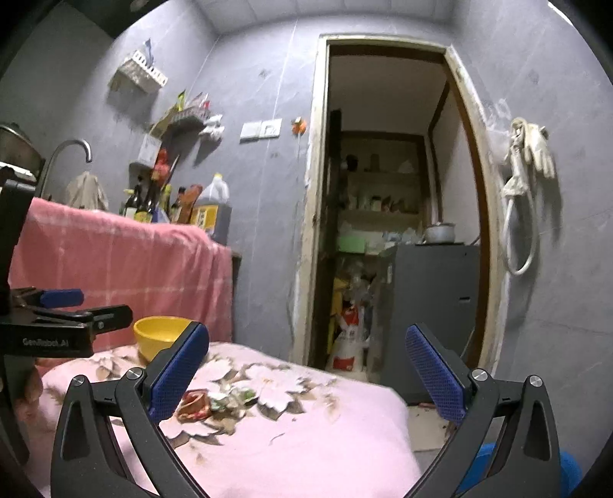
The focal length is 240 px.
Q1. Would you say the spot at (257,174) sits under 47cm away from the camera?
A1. no

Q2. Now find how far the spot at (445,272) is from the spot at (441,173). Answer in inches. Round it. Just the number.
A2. 42

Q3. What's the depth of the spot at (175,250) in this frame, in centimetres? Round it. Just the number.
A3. 46

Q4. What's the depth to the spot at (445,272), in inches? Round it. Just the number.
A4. 39

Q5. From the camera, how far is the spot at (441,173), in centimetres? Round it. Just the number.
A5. 160

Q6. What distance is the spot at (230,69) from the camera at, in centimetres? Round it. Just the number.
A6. 94

